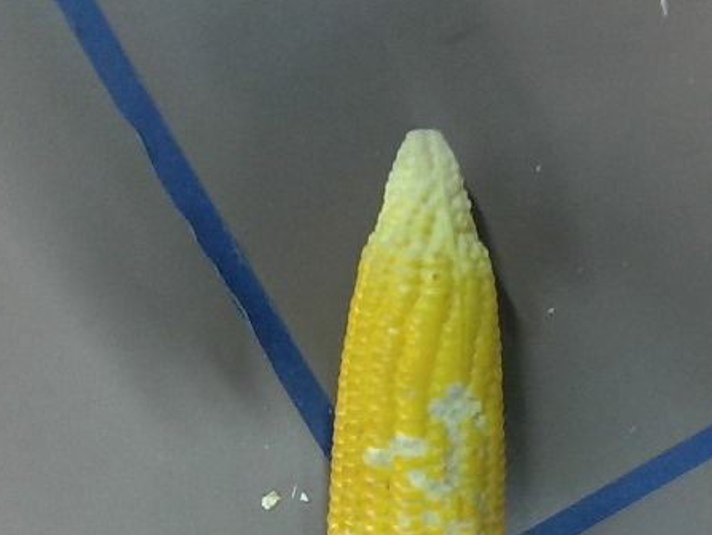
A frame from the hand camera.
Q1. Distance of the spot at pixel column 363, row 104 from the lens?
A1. Estimated at 225mm.

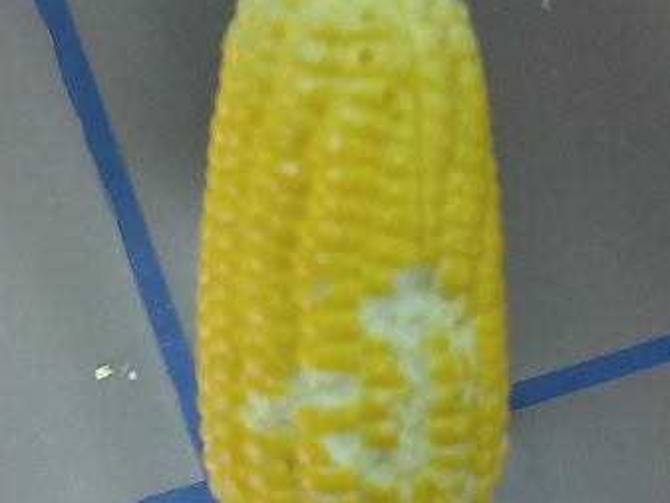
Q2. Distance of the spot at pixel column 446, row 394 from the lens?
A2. Estimated at 111mm.

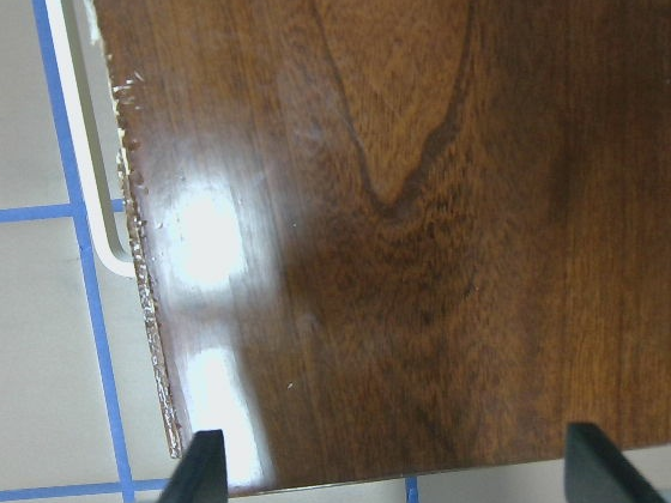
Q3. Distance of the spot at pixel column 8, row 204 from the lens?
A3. Estimated at 433mm.

